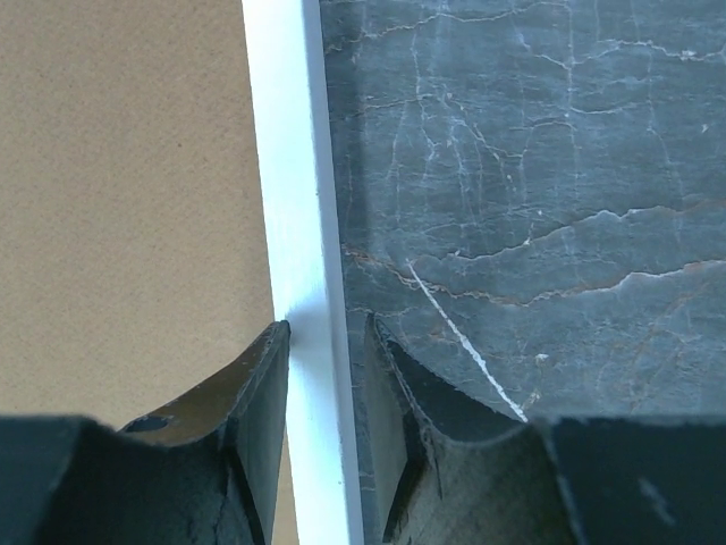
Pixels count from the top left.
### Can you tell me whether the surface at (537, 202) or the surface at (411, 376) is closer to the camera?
the surface at (411, 376)

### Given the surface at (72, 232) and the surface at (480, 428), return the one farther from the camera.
the surface at (72, 232)

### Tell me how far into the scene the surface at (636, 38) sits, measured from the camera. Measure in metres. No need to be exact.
about 0.15 m

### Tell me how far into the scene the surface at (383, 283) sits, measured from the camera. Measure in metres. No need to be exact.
about 0.17 m

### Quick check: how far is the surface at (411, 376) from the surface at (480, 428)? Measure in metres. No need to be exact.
about 0.03 m

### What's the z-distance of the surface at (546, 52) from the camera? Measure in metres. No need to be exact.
about 0.15 m

